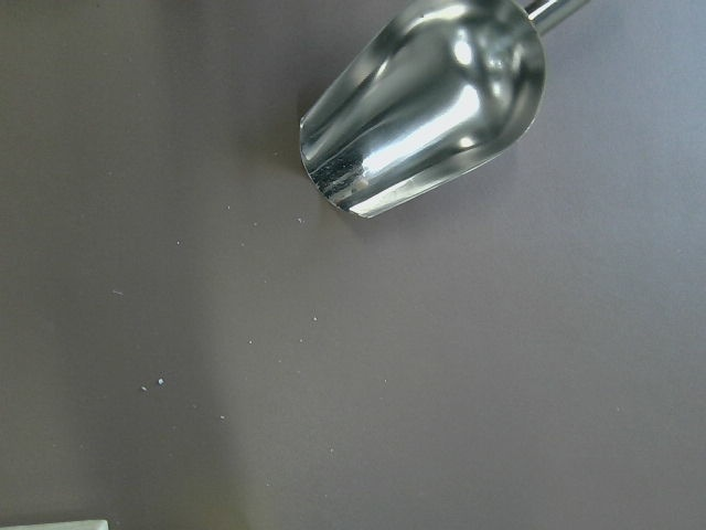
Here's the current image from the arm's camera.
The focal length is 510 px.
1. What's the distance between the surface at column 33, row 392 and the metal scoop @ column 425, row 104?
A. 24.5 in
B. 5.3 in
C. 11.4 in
C
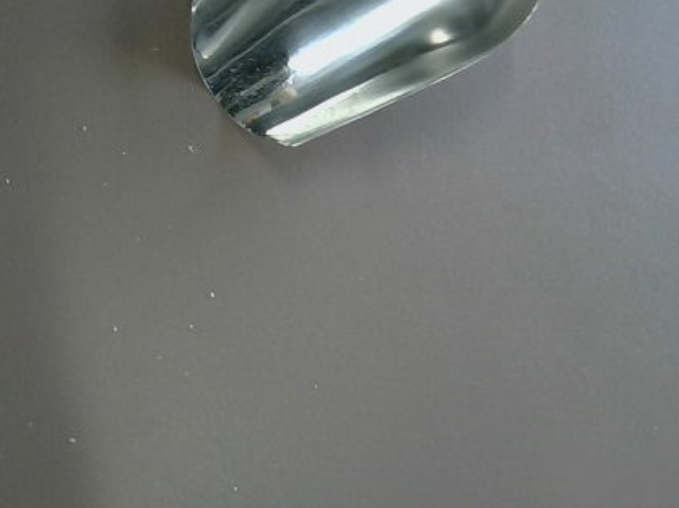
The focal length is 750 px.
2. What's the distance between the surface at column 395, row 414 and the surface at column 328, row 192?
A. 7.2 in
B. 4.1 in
B
